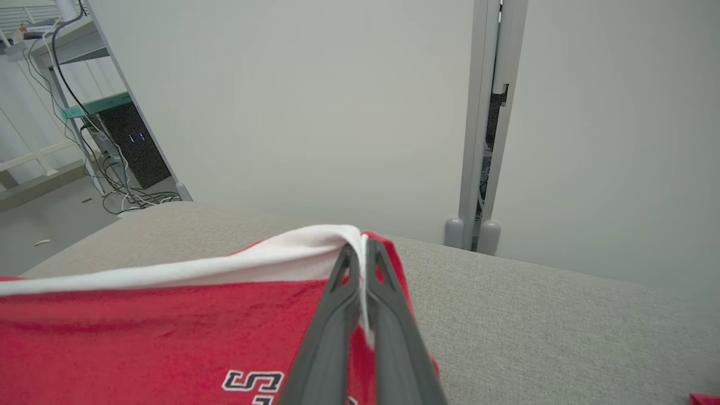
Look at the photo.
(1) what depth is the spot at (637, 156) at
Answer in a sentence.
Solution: Seen from the camera, the spot at (637, 156) lies at a depth of 40.5 centimetres.
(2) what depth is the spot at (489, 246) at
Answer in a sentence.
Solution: Seen from the camera, the spot at (489, 246) lies at a depth of 58.9 centimetres.
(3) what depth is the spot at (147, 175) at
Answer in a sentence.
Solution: Seen from the camera, the spot at (147, 175) lies at a depth of 149.1 centimetres.
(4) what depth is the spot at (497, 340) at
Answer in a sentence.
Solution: Seen from the camera, the spot at (497, 340) lies at a depth of 22.7 centimetres.
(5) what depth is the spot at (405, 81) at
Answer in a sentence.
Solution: Seen from the camera, the spot at (405, 81) lies at a depth of 49.5 centimetres.
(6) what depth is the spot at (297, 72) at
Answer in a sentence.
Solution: Seen from the camera, the spot at (297, 72) lies at a depth of 57.6 centimetres.
